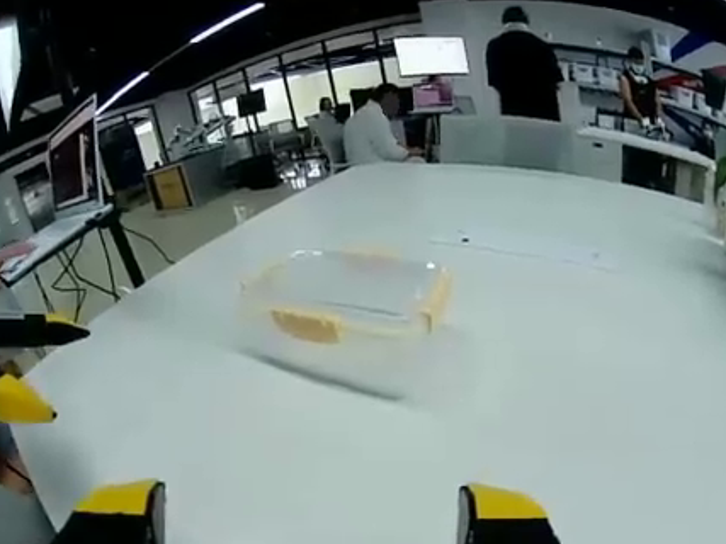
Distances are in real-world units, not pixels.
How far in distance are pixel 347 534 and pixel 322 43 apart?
5.538 meters

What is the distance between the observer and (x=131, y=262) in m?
0.762

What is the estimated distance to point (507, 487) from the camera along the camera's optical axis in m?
0.183

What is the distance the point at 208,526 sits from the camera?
0.558 feet

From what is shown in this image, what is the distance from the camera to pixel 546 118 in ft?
6.056

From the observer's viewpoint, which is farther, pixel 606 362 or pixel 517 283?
pixel 517 283

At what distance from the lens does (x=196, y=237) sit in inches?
113.84

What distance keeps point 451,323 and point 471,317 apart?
0.082 feet

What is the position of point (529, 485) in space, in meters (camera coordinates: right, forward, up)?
(0.113, 0.181, -0.130)

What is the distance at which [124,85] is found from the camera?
4084 millimetres

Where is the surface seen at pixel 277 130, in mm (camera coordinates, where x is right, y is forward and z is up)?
(-1167, 4826, 2106)

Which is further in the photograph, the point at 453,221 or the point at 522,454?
the point at 453,221

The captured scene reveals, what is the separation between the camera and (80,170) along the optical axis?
55.8 cm

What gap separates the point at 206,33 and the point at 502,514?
16.198 ft

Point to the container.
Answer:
[349, 310]

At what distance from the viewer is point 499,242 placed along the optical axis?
50.7 cm

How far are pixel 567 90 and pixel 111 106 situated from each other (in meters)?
6.189

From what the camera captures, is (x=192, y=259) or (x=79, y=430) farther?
(x=192, y=259)
